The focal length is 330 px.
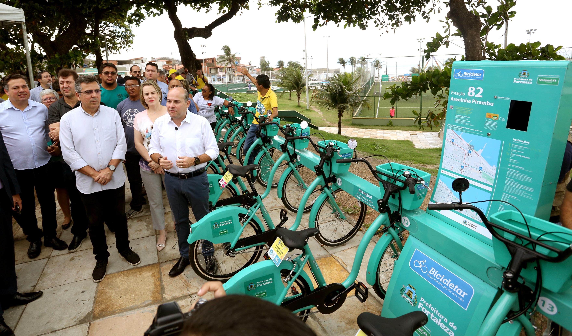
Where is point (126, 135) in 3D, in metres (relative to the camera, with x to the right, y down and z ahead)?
(-1.92, -0.40, 3.93)

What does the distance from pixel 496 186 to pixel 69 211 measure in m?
4.80

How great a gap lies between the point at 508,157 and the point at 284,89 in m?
33.6

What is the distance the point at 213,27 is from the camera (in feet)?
38.1

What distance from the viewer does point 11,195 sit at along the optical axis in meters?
2.85

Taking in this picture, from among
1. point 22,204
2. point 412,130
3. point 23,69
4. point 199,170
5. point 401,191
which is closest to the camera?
point 401,191

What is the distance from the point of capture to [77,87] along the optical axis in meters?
2.90

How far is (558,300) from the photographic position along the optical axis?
1.44 m

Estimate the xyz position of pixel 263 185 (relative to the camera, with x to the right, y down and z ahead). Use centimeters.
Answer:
(-36, 28, 526)

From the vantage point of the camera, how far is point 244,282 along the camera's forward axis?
203 centimetres

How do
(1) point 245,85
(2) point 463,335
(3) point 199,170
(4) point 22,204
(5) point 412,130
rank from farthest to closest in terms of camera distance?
(1) point 245,85
(5) point 412,130
(4) point 22,204
(3) point 199,170
(2) point 463,335

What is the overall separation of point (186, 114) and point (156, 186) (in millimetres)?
1081

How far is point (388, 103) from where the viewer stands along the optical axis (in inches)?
947

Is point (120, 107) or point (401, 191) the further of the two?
point (120, 107)

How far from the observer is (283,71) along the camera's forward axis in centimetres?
3431

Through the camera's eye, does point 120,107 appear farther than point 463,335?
Yes

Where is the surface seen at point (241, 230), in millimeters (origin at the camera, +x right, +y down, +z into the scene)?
(-389, 552, 2877)

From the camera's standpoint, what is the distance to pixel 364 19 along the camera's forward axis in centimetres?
664

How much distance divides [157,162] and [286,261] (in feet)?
4.90

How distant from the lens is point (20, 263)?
3486 millimetres

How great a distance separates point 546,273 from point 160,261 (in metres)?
3.21

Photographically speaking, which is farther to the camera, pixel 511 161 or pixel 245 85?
pixel 245 85

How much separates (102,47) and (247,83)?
30.3 metres
